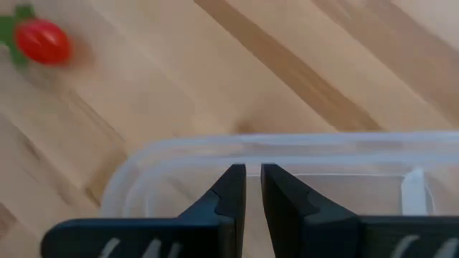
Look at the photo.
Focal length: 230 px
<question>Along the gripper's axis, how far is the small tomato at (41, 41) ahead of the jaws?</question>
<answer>I'd say 44 mm.</answer>
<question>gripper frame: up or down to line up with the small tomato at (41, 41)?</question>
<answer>Move up.</answer>
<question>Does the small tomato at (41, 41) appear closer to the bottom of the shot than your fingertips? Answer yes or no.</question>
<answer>No.</answer>
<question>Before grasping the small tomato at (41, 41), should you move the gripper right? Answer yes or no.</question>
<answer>no</answer>
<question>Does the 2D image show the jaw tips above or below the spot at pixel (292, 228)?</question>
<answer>In the 2D image, the jaw tips are above the spot at pixel (292, 228).</answer>
